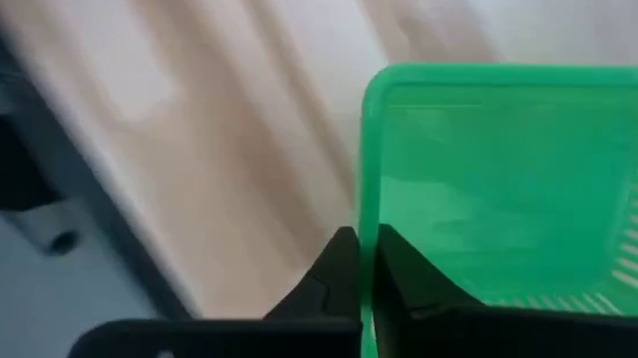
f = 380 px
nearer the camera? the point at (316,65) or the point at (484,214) point at (484,214)
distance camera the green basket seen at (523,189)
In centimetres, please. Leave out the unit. 14.1
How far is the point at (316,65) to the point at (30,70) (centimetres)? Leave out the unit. 13.1
